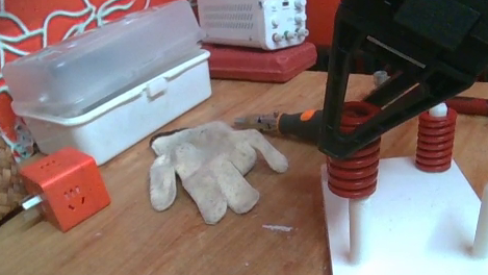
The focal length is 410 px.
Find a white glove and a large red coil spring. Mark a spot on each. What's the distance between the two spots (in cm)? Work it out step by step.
White glove: pixel (211, 155), depth: about 43.9 cm
Large red coil spring: pixel (435, 129), depth: about 34.0 cm
Offset in the image plane: about 19.3 cm
Depth offset = 43.9 - 34.0 = 9.9 cm
Straight-line distance = sqrt(offset in the image plane^2 + depth offset^2) = sqrt(19.3^2 + 9.9^2) = 21.7 cm
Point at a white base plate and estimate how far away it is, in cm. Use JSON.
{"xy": [424, 213], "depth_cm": 31.6}
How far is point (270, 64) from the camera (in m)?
0.647
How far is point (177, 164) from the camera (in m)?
0.446
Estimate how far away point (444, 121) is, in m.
0.333
